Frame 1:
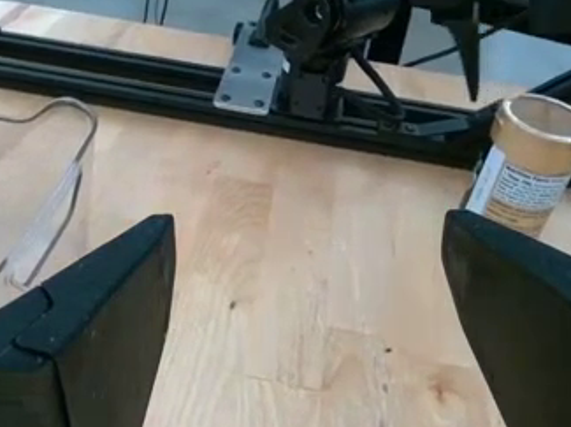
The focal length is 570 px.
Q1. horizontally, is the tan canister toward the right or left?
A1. Right.

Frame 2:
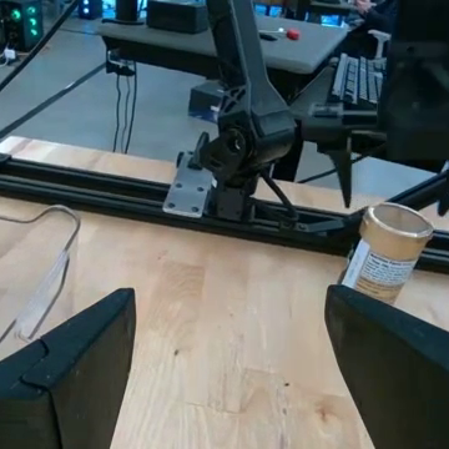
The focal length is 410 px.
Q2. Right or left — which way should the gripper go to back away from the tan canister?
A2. Left.

